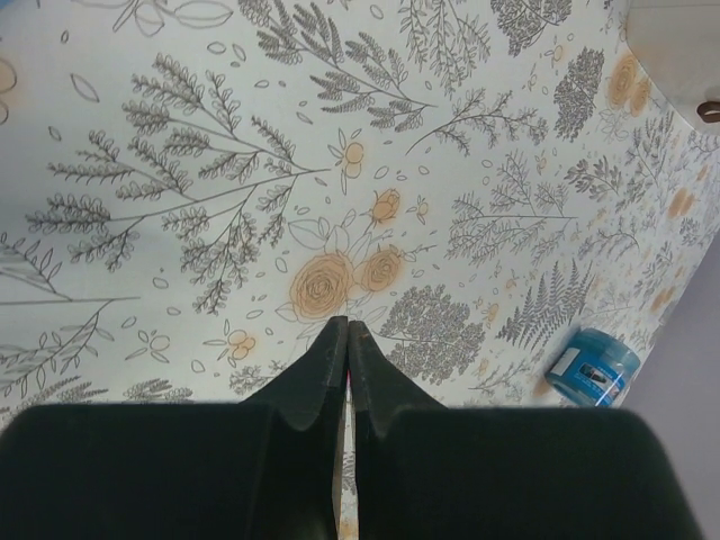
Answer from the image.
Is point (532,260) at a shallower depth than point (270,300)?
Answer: No.
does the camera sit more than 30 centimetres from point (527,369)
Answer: Yes.
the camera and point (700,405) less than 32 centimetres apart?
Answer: No.
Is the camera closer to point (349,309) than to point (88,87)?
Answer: No.
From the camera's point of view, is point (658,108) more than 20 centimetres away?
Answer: Yes.
